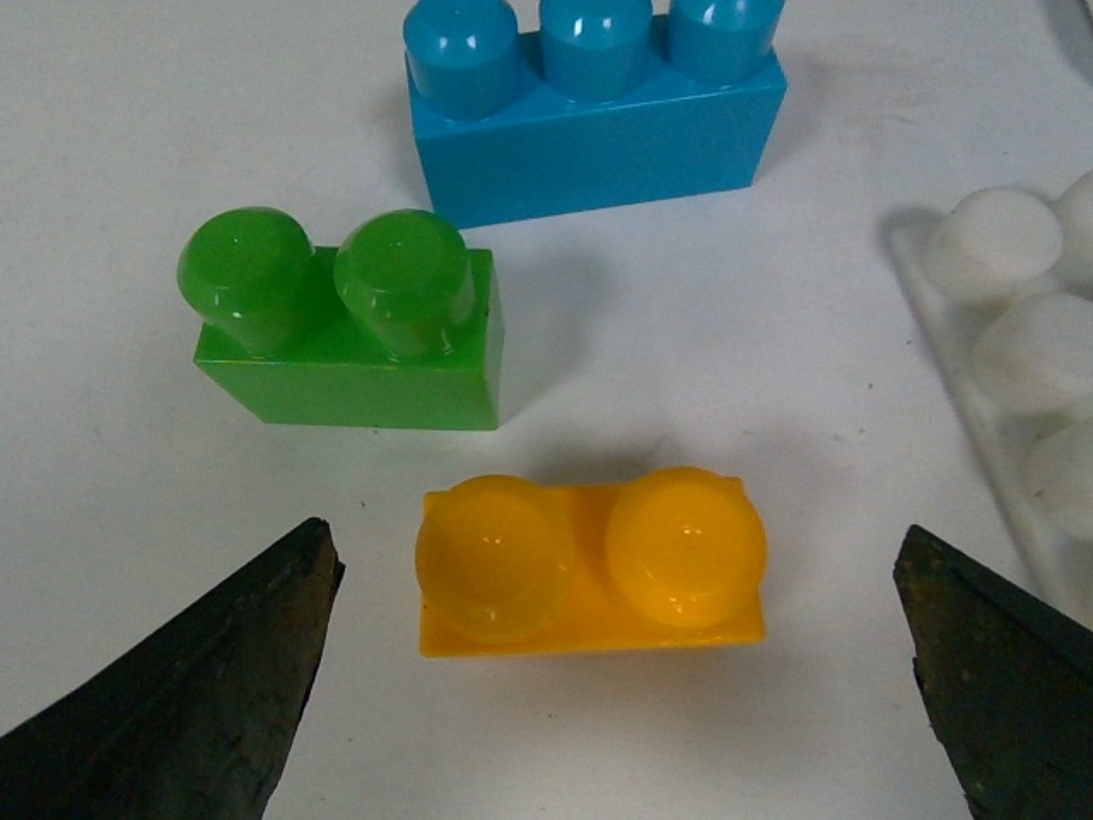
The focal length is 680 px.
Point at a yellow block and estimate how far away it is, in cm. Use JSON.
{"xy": [590, 566], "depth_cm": 12.3}
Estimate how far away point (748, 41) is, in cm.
16.1
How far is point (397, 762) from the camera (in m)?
0.148
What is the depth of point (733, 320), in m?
0.190
